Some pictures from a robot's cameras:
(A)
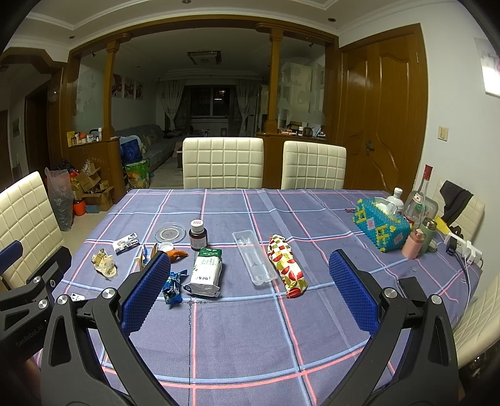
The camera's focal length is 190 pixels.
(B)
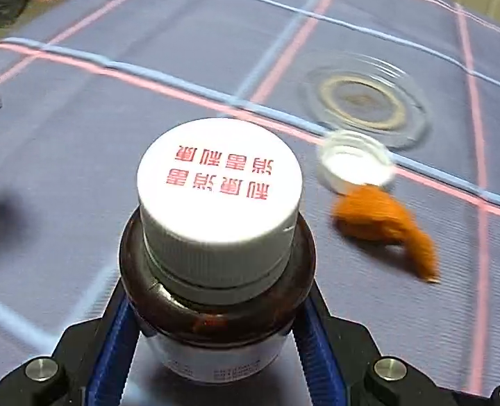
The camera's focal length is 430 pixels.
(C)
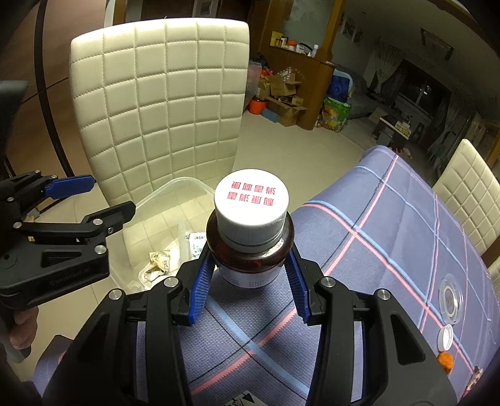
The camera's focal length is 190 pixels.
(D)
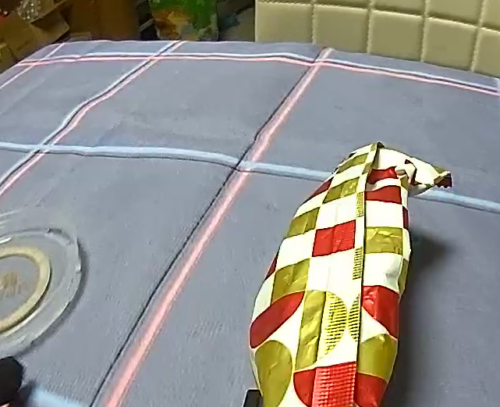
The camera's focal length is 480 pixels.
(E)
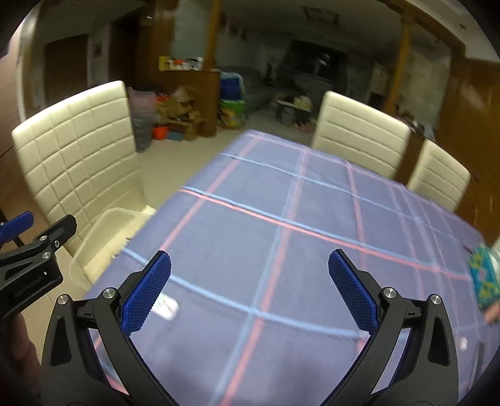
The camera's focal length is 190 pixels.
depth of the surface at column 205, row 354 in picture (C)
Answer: 0.10 m
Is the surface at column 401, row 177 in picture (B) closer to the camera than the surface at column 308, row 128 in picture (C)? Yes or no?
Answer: yes
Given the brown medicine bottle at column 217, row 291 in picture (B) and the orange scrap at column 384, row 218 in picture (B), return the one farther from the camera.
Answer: the orange scrap
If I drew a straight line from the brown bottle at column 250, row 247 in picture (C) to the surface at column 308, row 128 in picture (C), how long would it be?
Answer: 2.33 m
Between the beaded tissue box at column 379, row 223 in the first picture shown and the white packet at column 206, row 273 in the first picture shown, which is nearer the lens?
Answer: the white packet
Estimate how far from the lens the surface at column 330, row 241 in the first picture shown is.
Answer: 0.51 m
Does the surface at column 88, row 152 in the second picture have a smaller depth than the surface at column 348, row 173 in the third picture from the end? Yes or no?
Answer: yes
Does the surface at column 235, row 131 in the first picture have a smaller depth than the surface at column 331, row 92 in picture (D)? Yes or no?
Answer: no
